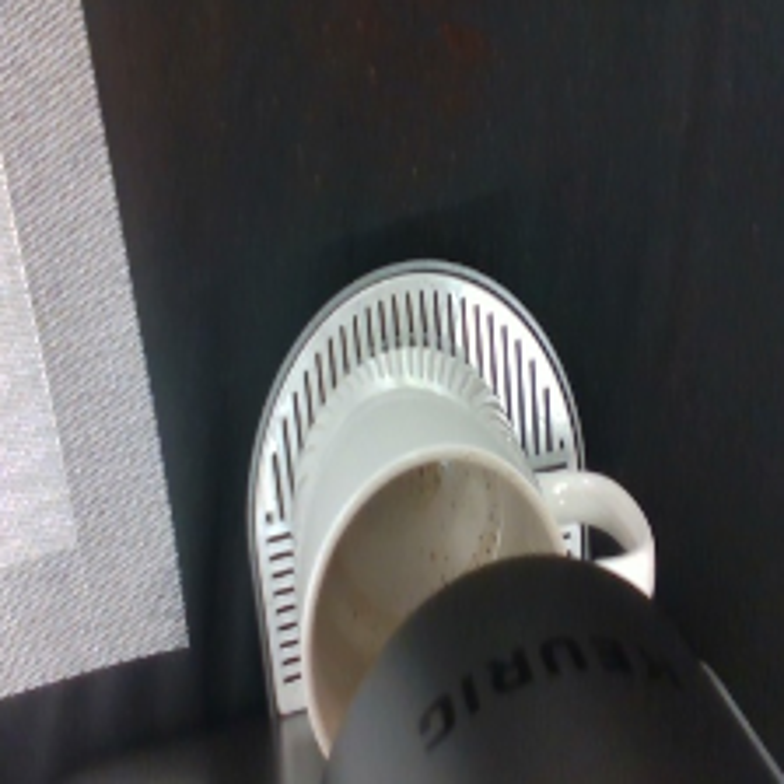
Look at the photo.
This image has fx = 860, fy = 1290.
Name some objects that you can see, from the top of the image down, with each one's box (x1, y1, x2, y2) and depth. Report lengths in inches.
1. gray woven placemat: [0, 0, 186, 696]; 15.4 in
2. white ceramic mug: [294, 350, 654, 752]; 14.5 in

